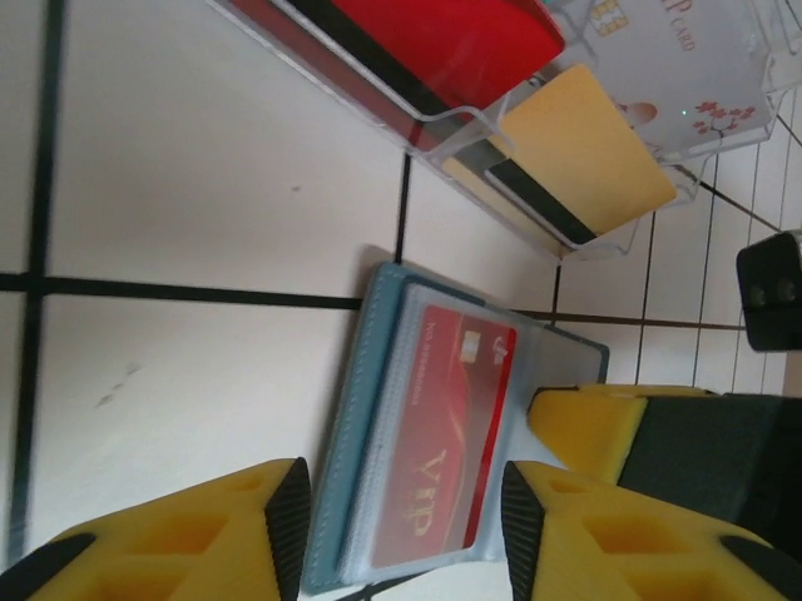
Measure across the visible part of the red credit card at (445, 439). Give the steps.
Real size ~ 8.5 cm
Endpoints: (420, 558), (472, 317)
Size in pixels = sqrt((472 - 420)**2 + (558 - 317)**2) = 247 px
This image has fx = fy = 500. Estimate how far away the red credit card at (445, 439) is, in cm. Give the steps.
Distance = focal length * real size / size in pixels = 500 * 8.5 / 247 = 17.2 cm
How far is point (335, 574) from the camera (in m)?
0.149
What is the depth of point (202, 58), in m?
0.121
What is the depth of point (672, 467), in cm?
14.3
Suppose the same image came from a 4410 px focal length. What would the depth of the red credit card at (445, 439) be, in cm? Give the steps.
Distance = focal length * real size / size in pixels = 4410 * 8.5 / 247 = 151.8 cm
